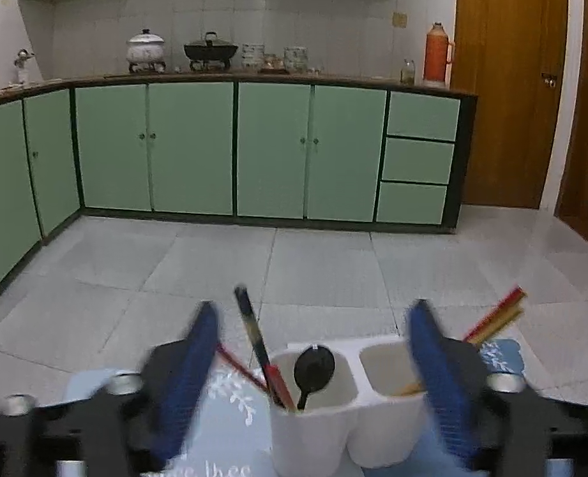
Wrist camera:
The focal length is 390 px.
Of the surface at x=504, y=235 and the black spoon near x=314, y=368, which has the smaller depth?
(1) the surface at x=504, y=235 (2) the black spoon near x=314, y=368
2
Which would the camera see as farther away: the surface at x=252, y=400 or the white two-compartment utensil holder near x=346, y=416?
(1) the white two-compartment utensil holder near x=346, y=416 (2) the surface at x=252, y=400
2
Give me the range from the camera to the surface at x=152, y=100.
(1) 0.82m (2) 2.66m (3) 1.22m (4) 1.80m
4
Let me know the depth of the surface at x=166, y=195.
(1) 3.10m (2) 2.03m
2
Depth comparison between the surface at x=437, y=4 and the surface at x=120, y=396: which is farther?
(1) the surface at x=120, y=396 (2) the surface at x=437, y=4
2
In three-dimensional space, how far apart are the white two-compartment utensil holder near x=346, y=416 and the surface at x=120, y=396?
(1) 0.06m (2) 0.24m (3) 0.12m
2
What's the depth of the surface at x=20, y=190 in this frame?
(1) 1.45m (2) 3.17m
1
